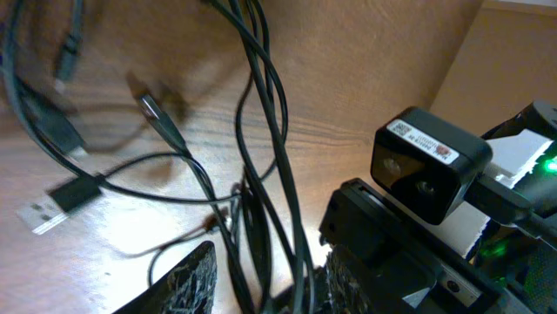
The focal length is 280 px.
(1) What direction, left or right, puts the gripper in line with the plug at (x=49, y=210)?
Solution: left
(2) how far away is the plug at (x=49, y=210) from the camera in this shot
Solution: 154 millimetres
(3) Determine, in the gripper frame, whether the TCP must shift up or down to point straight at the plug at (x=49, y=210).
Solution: down
